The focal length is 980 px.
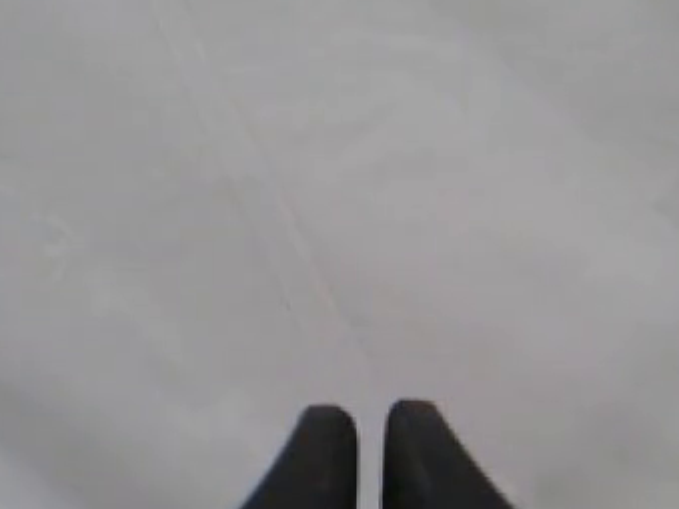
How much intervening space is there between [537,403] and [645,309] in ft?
0.31

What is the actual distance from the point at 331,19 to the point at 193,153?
0.12 m

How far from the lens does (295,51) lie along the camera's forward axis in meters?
0.63

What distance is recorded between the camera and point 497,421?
65.8 centimetres

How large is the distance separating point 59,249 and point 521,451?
337 mm

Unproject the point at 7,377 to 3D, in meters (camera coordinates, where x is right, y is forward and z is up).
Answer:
(-0.224, 0.670, -0.083)

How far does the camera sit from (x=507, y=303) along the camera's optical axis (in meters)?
0.64

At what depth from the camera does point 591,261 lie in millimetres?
637

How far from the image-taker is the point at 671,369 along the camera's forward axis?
64.8cm

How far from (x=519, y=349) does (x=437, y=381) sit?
58 millimetres

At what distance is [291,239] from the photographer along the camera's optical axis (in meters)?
0.65

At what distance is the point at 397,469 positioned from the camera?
9.9 centimetres

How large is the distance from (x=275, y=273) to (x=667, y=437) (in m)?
0.28

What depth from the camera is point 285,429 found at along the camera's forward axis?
66.2 centimetres

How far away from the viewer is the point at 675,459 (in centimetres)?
65.8

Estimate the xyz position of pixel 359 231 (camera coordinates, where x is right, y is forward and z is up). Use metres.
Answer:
(0.013, 0.643, 0.015)

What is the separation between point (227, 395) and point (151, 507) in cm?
9.3

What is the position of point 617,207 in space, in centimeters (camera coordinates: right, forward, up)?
(17.8, 63.1, 3.0)
